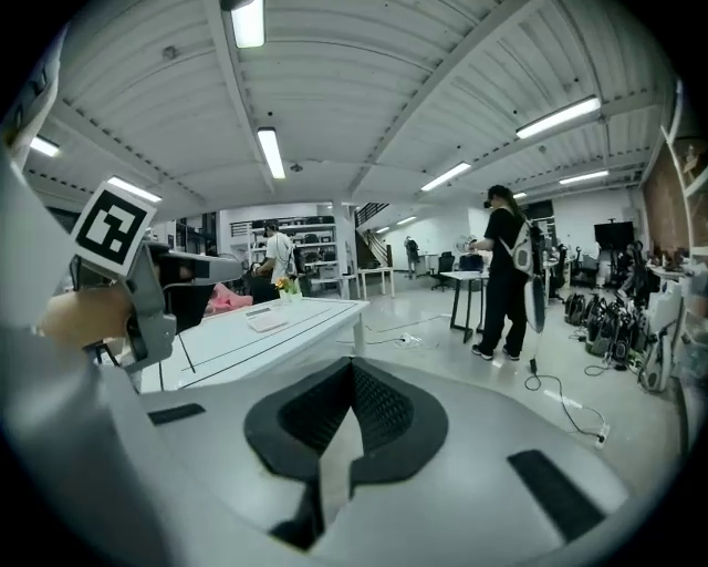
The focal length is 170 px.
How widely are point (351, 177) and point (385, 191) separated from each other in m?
1.231

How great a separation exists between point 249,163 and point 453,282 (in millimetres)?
5613

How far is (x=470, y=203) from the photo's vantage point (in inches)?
161.22

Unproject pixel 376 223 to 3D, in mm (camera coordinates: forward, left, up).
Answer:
(5246, -775, 1795)

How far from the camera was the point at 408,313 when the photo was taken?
276.0 centimetres

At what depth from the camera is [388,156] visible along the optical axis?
108.02 inches

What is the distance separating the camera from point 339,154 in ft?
8.686

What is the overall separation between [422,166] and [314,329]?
4.001m

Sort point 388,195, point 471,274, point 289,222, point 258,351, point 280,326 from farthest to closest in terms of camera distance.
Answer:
point 388,195, point 289,222, point 471,274, point 280,326, point 258,351

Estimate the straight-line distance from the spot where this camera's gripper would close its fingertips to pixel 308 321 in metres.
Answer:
0.497

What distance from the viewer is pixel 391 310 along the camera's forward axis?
3.001 m

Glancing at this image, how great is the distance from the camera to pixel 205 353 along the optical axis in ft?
1.125

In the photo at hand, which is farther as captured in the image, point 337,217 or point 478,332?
point 337,217

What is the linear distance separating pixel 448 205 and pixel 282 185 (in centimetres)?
468.3

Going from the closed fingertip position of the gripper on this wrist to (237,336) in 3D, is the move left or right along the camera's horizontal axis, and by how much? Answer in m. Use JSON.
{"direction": "left", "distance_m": 0.367}

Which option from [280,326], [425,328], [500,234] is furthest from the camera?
[425,328]

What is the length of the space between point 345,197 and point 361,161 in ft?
4.067

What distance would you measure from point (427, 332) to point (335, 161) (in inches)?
132.73

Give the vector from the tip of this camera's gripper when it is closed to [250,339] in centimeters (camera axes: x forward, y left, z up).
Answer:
(33.6, 30.2, -13.2)

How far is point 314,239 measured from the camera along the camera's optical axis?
3.711 meters

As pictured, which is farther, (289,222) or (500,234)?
(289,222)

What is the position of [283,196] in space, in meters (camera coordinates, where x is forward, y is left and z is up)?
(3.685, 1.694, 2.004)

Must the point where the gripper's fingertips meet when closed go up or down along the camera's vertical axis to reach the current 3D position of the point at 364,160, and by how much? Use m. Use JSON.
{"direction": "up", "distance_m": 2.384}

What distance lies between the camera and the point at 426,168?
10.436 feet

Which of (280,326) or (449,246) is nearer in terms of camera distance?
(280,326)

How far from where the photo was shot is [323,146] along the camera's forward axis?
7.762 ft

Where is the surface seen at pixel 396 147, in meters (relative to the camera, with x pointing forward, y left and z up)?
(2.465, -0.775, 2.312)
